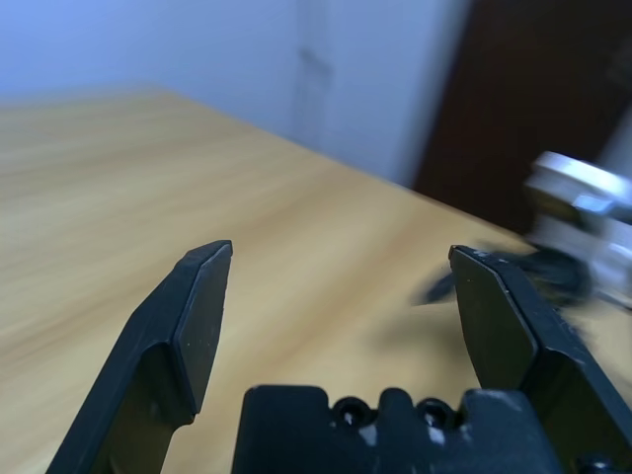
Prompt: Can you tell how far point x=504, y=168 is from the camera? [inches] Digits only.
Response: 50.8

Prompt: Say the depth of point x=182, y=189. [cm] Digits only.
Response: 63.4

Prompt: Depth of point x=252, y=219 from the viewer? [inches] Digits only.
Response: 23.1

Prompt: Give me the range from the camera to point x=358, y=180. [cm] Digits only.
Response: 76.0

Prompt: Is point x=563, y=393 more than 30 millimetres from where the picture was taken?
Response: yes

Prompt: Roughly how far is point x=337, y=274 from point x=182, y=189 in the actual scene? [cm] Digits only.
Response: 30.6

